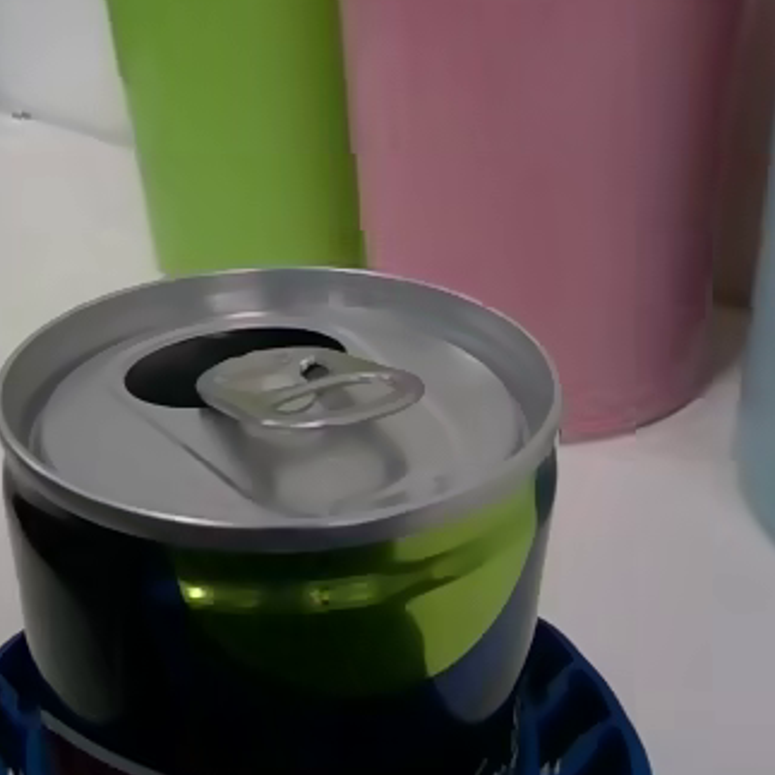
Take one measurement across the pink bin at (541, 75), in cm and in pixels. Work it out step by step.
Actual span ≈ 13.4 cm
Edges: (354, 139), (723, 118)
Apparent span = sqrt((723 - 354)^2 + (139 - 118)^2) = 370 px
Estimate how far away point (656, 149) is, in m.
0.322
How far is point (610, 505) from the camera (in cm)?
34.3
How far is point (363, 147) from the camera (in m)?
0.375
